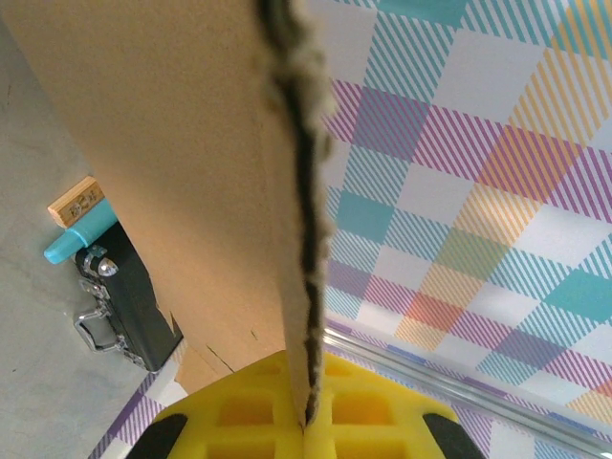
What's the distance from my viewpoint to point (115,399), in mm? about 663 millimeters
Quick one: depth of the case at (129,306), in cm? about 49.3 centimeters
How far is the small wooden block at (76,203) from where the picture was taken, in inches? about 16.5 inches
